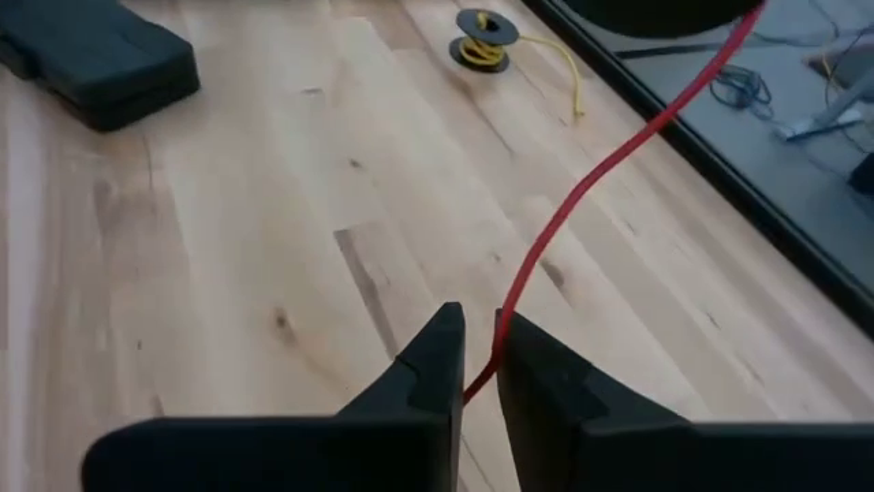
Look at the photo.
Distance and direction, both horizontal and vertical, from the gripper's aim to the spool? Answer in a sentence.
Translate 4.0 cm to the right and 10.0 cm up.
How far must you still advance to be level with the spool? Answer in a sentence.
The spool is 40.0 cm ahead.
